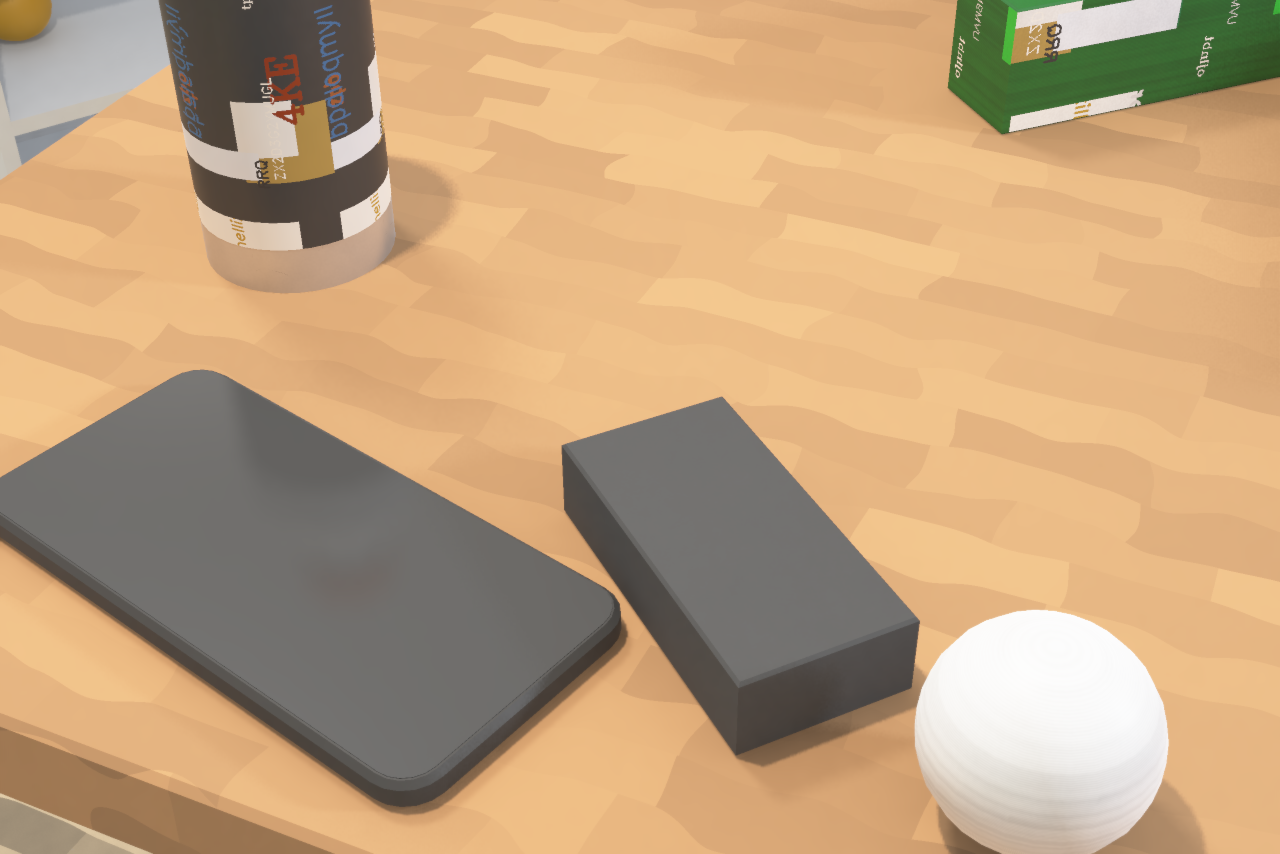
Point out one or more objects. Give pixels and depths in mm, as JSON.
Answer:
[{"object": "ball", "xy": [1041, 734], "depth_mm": 321}]

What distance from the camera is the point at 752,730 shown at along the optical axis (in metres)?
0.369

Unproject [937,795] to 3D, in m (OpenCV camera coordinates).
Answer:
(0.058, 0.072, 0.339)

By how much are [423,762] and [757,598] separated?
0.262 feet

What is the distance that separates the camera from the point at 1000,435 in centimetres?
46.0

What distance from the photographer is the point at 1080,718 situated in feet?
1.053

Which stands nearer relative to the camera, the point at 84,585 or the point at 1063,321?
the point at 84,585

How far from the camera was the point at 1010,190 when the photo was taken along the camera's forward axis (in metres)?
0.562

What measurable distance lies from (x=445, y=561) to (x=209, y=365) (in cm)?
11.9

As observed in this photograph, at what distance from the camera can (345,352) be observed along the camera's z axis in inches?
19.40

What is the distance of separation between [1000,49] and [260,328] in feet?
0.858

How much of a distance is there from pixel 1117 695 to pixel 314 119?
0.912ft

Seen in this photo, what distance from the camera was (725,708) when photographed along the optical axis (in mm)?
369

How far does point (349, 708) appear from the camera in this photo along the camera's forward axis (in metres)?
0.373

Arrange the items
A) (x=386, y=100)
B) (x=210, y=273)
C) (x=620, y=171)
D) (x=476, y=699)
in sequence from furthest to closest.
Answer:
(x=386, y=100) → (x=620, y=171) → (x=210, y=273) → (x=476, y=699)

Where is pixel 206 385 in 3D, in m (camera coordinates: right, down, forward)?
(-0.117, -0.011, 0.467)

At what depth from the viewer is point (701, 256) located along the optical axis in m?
0.532
